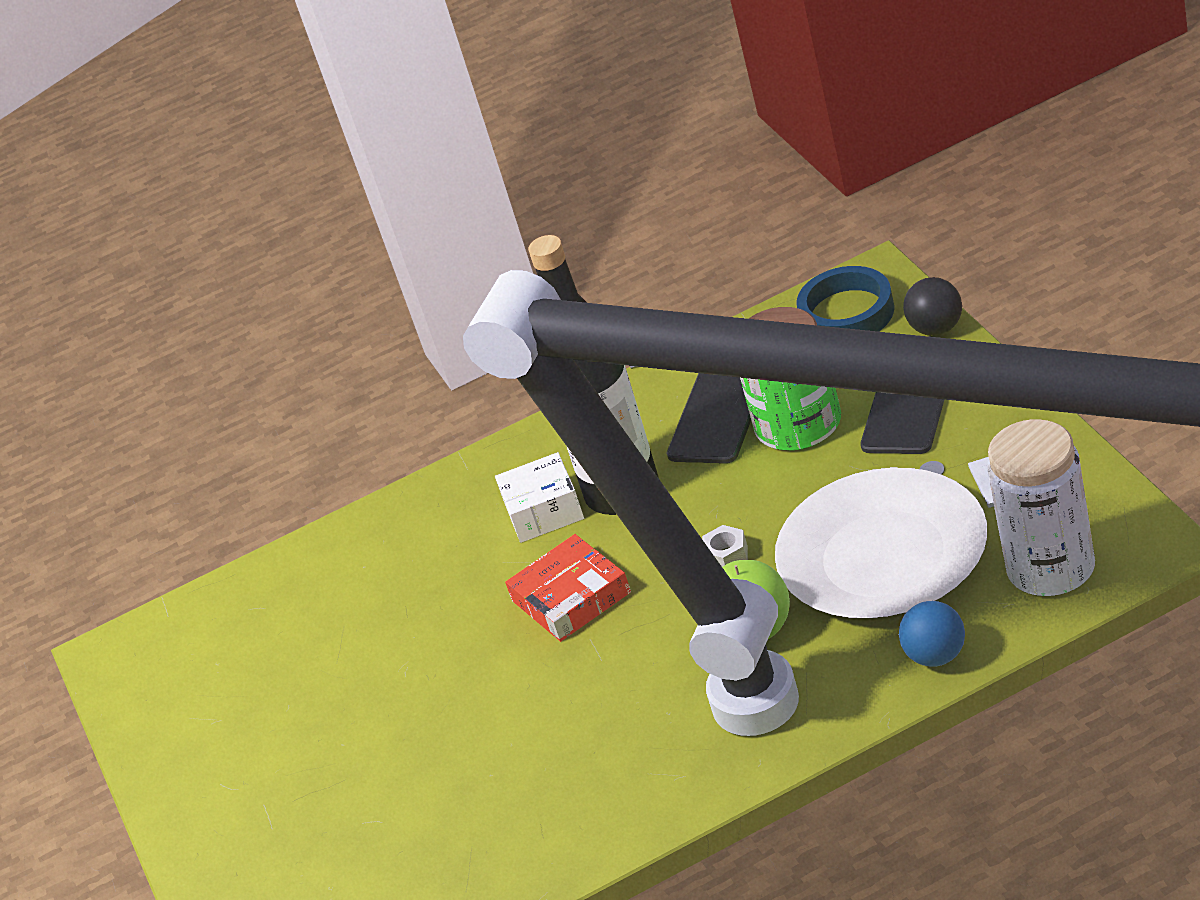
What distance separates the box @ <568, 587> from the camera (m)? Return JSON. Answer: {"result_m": 2.32}
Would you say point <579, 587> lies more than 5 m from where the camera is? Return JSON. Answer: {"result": false}
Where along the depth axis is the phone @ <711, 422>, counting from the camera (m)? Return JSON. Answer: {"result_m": 2.48}
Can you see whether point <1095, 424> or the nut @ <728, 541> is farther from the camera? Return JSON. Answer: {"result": "point <1095, 424>"}
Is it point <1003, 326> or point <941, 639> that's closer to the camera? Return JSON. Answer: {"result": "point <941, 639>"}
